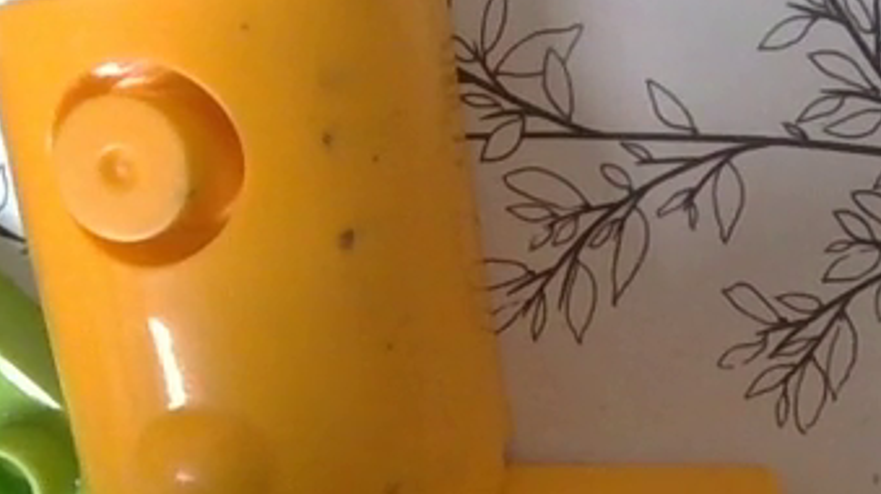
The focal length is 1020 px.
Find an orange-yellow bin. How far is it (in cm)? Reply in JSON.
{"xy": [227, 89], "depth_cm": 6.6}
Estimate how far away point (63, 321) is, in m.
0.073
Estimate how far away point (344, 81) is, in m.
0.069
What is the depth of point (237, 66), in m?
0.066
